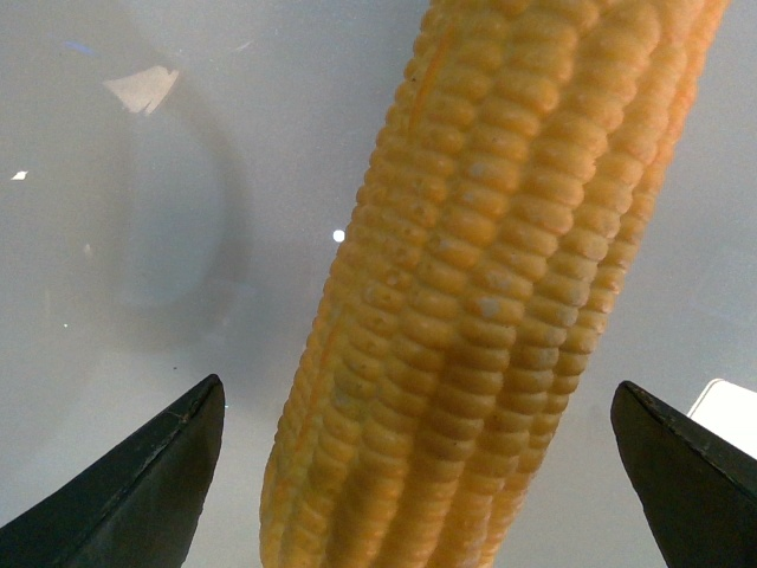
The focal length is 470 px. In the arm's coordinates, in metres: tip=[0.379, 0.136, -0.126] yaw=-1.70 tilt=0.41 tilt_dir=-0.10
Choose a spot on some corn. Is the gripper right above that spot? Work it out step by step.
Corn: at (473, 297)
Going straight down, the gripper lands at: (415, 395)
Error right in the image ~ 0.006 m
Error up in the image ~ 0.025 m
Image right, in the arm's axes = (cos(yaw), sin(yaw)) = (cos(-1.70), sin(-1.70)) = (-0.129, -0.992)
Image up, in the arm's axes = (-sin(yaw), cos(yaw)) = (0.992, -0.129)
Move = error right * image right + error up * image up = 0.006 * (-0.129, -0.992) + 0.025 * (0.992, -0.129) = (0.024, -0.009) m
Goal = tip + move = (0.379, 0.136) + (0.024, -0.009) = (0.403, 0.127) m
Distance to move = sqrt(0.024**2 + (-0.009)**2) = 0.026 m
Lined up (within 0.02 m)? 0.026 >= 0.02, so no
